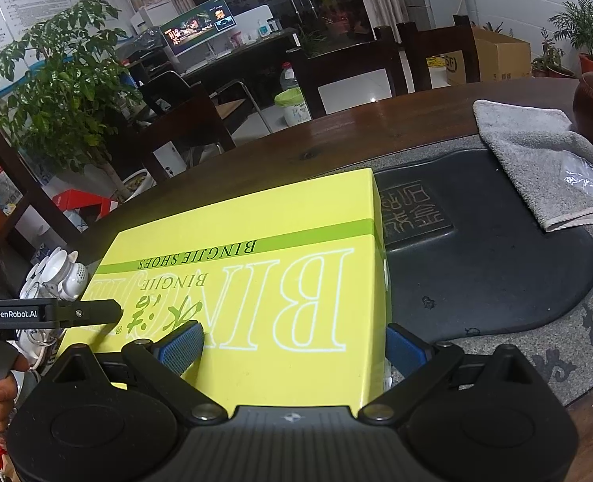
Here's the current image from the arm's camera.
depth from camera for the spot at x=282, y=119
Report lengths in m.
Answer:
2.215m or so.
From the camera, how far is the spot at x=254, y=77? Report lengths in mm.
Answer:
Close to 2208mm.
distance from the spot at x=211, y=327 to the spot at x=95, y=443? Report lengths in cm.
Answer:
I get 10.8cm.
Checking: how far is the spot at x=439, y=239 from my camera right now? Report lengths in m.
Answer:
The camera is 0.290m from the spot at x=439, y=239.
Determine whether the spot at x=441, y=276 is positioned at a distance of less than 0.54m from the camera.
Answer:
Yes.
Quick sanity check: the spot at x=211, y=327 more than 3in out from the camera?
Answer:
Yes.
